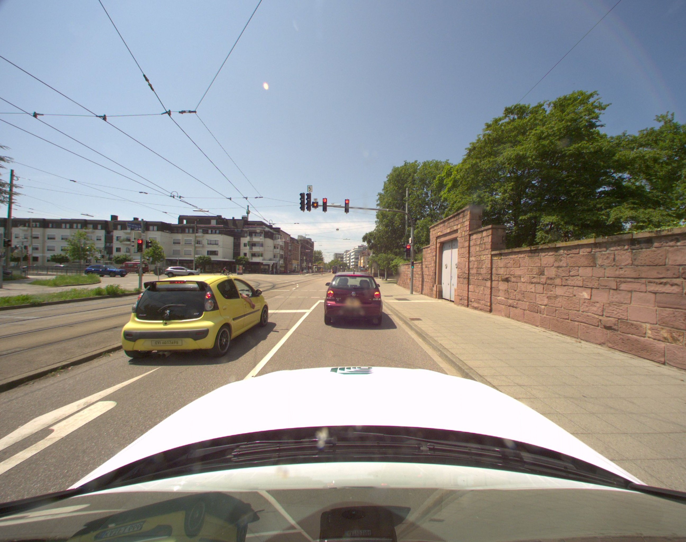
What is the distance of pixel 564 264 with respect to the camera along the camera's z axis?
550 cm

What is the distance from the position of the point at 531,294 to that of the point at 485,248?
2545mm

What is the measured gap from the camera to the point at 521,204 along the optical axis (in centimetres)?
1506

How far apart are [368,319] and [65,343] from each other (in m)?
6.47

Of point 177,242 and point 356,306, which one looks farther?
point 177,242

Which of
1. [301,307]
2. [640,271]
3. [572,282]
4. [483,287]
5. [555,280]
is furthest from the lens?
[301,307]

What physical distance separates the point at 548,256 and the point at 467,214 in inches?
175

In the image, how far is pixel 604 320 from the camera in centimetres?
459

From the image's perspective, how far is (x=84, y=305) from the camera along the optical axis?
9979 mm

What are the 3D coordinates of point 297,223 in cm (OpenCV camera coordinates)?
(-449, -405, 2290)

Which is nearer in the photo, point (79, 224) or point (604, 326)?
point (604, 326)

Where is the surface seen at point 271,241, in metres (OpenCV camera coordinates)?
(-22.53, -8.23, 75.45)

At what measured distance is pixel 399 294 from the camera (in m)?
16.5

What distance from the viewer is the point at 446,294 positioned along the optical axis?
500 inches

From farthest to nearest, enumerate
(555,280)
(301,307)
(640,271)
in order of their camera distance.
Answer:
(301,307) → (555,280) → (640,271)

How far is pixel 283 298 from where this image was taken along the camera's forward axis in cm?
1342

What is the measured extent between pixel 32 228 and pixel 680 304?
304ft

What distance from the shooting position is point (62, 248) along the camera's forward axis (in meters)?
63.7

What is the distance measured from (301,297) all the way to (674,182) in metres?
21.4

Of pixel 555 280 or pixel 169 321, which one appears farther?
pixel 555 280

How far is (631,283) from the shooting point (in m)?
4.19

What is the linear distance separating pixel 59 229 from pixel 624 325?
97.1 meters

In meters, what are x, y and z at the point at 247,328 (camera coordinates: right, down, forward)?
(-2.27, 1.32, 5.80)
